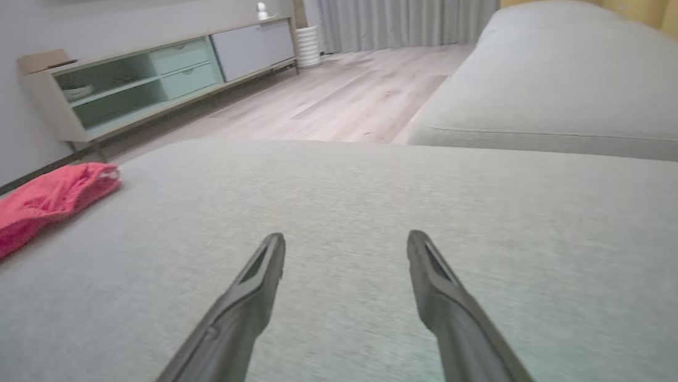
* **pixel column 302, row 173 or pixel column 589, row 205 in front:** pixel column 589, row 205
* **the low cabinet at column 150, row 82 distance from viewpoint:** 1870 millimetres
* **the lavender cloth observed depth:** not visible
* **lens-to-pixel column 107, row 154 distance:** 1825 millimetres
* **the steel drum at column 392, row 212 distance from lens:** steel drum not found
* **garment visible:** yes
